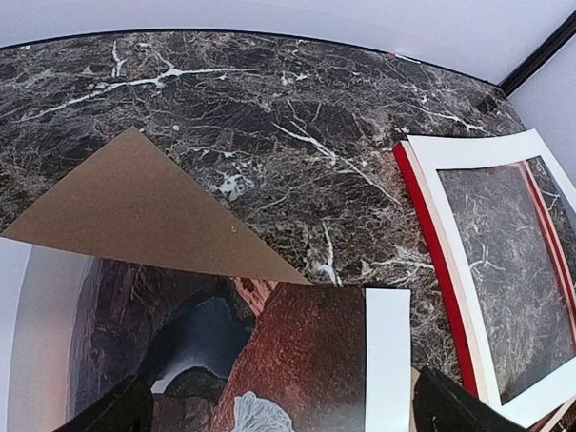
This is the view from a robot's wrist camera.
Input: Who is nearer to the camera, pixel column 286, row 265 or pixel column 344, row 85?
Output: pixel column 286, row 265
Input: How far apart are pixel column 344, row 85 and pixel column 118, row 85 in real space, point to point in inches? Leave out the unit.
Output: 11.3
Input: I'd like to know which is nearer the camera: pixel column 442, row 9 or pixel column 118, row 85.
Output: pixel column 118, row 85
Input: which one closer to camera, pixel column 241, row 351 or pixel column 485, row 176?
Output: pixel column 241, row 351
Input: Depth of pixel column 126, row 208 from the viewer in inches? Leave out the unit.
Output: 10.1
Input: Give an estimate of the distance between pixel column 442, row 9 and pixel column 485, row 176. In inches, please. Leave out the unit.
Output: 11.9
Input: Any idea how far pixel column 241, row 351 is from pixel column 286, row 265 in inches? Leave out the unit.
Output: 3.3
